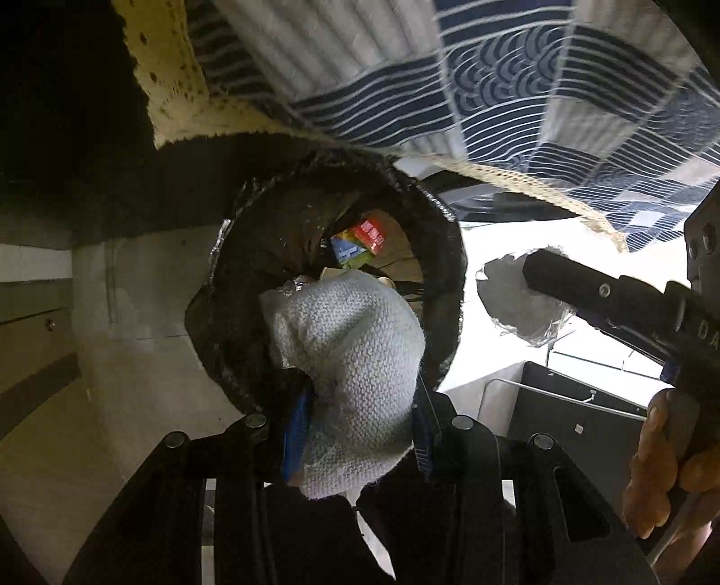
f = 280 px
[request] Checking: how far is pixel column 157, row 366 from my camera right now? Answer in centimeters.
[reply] It's 59.9 centimeters away.
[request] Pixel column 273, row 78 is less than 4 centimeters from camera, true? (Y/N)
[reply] N
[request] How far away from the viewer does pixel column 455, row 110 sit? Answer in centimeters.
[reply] Depth: 12.8 centimeters.
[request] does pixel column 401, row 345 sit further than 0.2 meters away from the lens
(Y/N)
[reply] N
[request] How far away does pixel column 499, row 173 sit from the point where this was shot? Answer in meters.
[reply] 0.236 meters.
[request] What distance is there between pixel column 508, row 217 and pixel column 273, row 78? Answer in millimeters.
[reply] That's roughly 611 millimeters.
